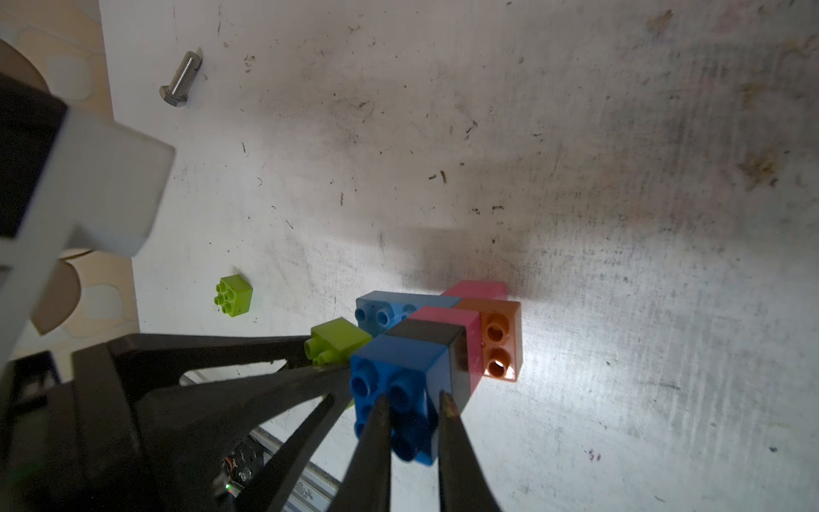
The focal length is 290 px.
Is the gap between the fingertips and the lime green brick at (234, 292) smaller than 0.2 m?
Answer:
Nope
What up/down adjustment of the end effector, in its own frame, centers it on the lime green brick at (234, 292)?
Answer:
0.090 m down
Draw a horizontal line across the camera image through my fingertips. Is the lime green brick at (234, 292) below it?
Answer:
Nope
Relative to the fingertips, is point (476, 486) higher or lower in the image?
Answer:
Lower
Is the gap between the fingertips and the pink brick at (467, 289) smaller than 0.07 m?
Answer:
Nope
